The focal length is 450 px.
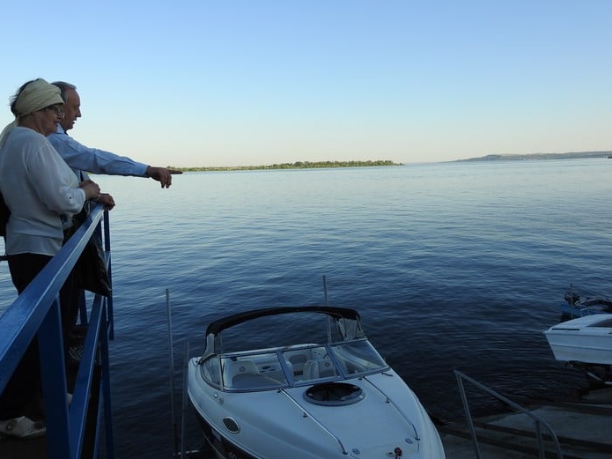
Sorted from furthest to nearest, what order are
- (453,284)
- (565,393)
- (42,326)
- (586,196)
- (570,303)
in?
(586,196) > (453,284) > (570,303) > (565,393) > (42,326)

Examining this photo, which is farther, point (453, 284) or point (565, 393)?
point (453, 284)

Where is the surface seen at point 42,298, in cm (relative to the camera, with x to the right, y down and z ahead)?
(-89, 23, 150)

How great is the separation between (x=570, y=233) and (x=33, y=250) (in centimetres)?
3801

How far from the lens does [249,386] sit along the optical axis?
241 inches

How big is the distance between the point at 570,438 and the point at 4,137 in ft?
33.6

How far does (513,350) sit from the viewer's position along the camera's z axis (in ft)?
48.9

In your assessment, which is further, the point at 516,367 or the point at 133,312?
the point at 133,312

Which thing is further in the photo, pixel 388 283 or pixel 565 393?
pixel 388 283

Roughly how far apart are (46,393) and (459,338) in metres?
15.6

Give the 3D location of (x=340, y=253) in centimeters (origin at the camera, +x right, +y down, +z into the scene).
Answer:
(213, 149, 2815)

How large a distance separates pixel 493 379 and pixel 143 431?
31.4ft

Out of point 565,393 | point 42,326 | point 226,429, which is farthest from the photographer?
point 565,393

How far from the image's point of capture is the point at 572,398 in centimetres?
1208

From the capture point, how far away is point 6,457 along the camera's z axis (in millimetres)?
2617

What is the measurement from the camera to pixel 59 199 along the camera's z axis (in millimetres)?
2854

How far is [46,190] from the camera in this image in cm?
281

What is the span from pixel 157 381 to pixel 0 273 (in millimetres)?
16813

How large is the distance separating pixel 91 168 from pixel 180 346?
39.0ft

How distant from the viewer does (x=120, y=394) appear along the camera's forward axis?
39.5 feet

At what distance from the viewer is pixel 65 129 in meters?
4.41

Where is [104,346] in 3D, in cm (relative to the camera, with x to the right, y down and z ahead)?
(-206, 120, 455)

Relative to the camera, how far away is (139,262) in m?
26.6
